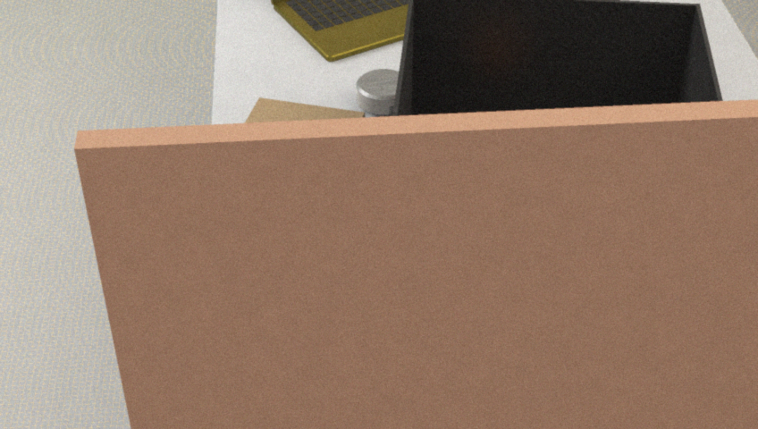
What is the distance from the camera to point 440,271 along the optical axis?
84.7 centimetres

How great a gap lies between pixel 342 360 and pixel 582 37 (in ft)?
3.00

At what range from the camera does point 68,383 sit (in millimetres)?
2196

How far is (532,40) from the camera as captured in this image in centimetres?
168.6

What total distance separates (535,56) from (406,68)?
9.32 inches

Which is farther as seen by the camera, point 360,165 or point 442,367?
point 442,367

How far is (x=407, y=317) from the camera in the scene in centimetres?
87.4

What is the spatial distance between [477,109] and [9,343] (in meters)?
1.07

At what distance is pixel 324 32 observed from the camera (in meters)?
1.97

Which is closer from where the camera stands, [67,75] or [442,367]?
[442,367]

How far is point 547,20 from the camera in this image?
65.47 inches

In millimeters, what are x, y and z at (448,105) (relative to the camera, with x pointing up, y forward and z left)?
(164, 1769, -104)

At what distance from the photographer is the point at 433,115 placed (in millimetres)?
783

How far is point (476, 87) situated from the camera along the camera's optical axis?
5.723 ft

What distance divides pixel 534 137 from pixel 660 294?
0.18m

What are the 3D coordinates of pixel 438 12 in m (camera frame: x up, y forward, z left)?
(0.285, 1.671, -0.084)

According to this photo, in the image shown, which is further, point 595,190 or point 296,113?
point 296,113

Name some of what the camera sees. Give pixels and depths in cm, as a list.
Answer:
- can [377,91]: 179.6 cm
